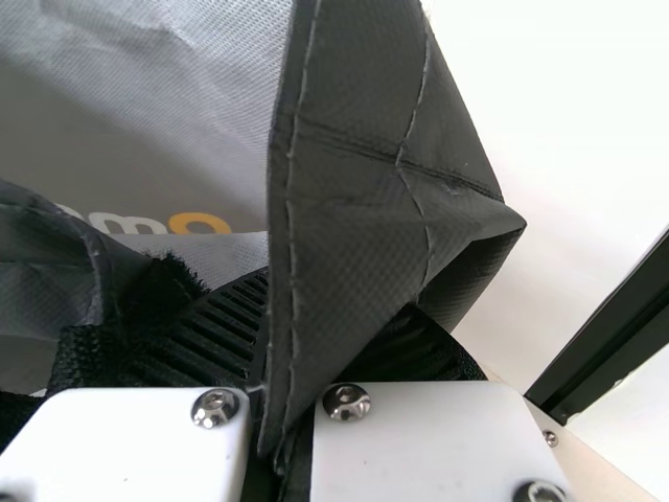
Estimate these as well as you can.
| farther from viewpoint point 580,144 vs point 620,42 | Point 580,144. |
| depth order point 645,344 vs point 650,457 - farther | Point 650,457. |
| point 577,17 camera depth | 21 cm. |
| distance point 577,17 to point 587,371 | 25 cm. |
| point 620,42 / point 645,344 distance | 19 cm. |
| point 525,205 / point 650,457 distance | 23 cm. |
